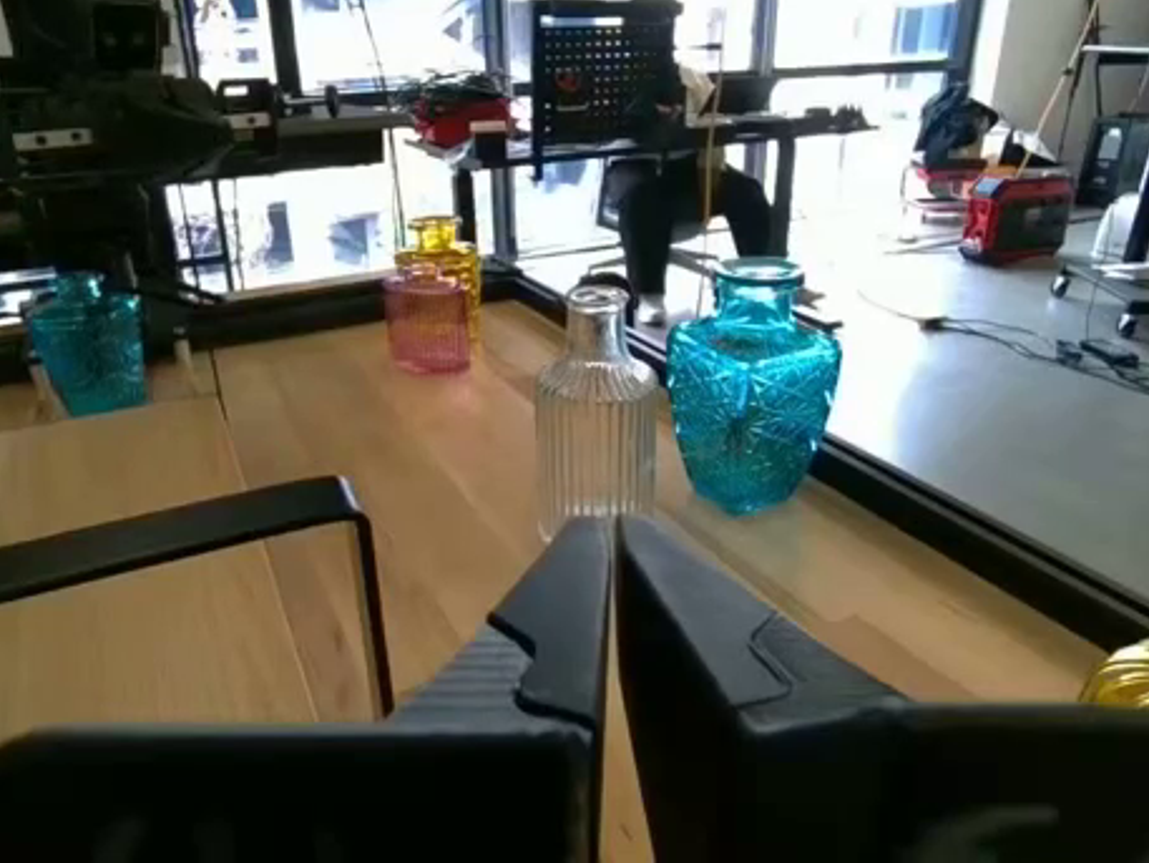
If the teal blue vase @ (89, 320) were picked up and set down at the pink vase @ (428, 325), which way would it have moved across the image: left or right? Right.
is the pink vase @ (428, 325) too wide for a gripper opening of 10 cm? (Y/N) N.
